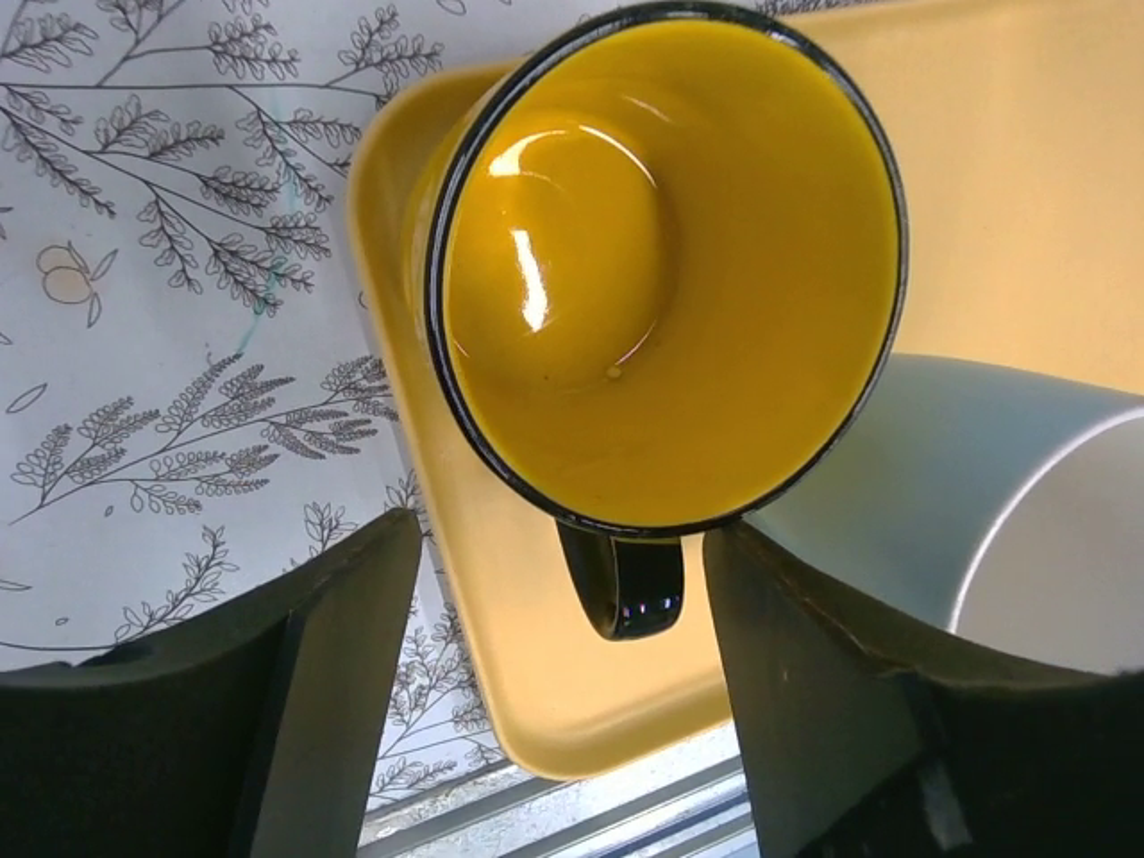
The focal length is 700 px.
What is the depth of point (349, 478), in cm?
19.6
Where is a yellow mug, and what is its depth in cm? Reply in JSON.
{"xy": [656, 227], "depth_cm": 19.0}
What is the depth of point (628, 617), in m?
0.147
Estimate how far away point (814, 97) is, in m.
0.116
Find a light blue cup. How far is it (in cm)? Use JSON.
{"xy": [978, 499], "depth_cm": 13.2}
